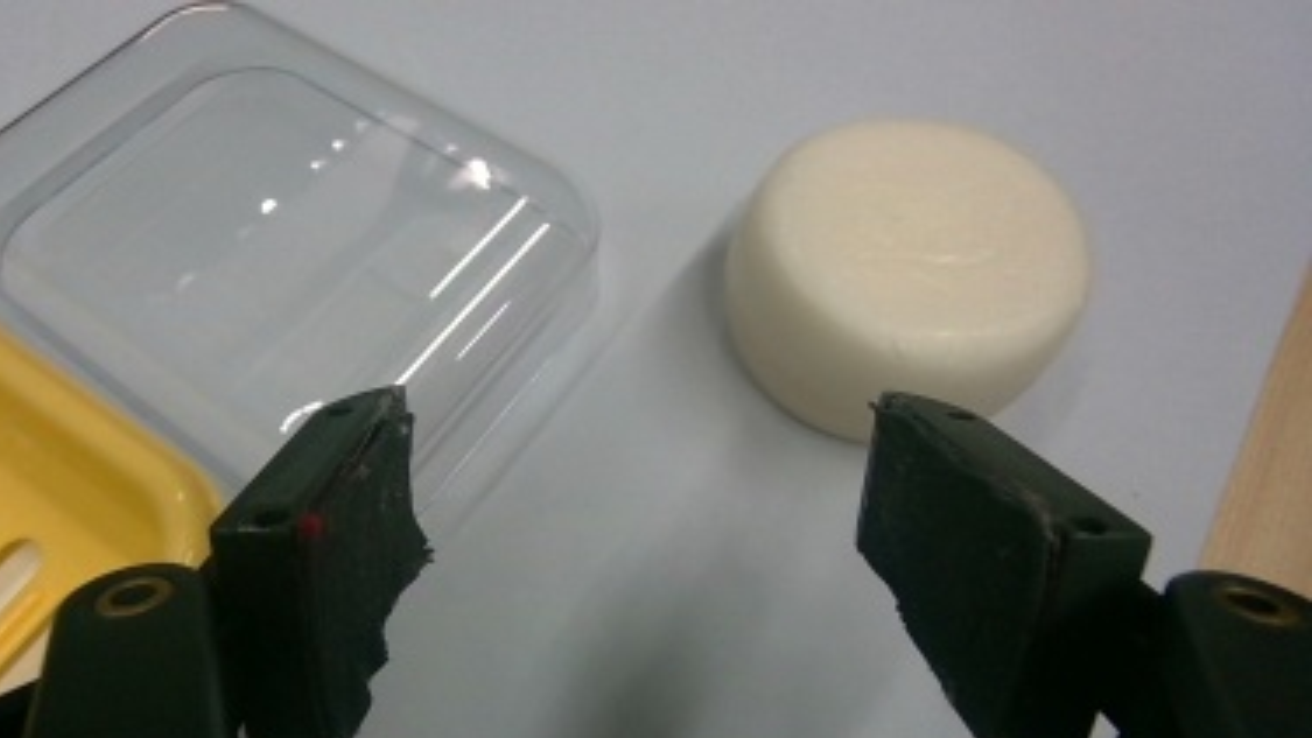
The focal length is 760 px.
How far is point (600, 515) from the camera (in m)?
0.15
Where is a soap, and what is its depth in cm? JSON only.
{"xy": [911, 278], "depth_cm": 13.5}
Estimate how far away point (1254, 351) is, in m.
0.17
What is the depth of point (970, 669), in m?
0.08
